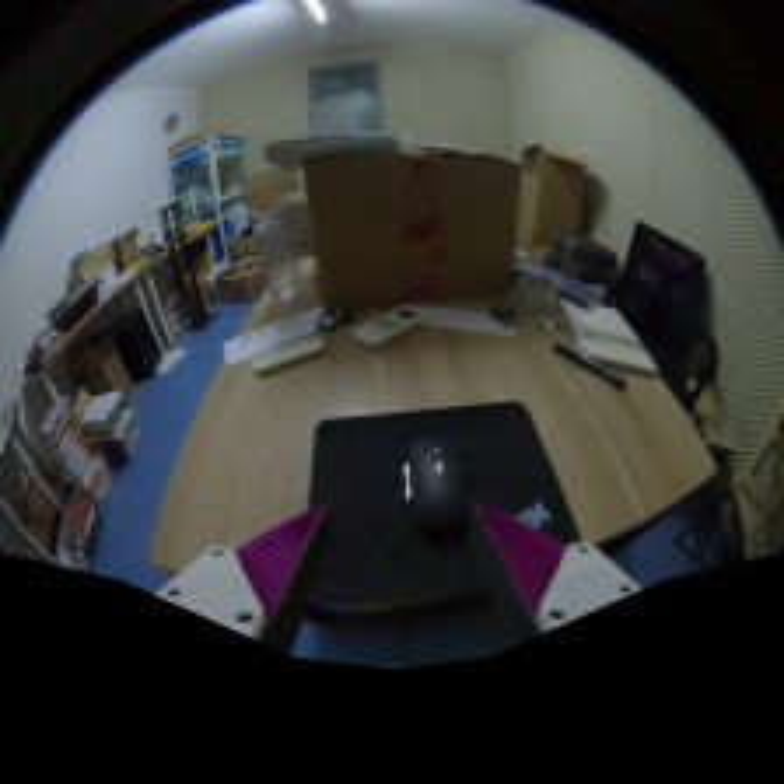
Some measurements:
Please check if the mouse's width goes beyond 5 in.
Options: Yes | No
No
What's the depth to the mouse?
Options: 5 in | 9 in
9 in
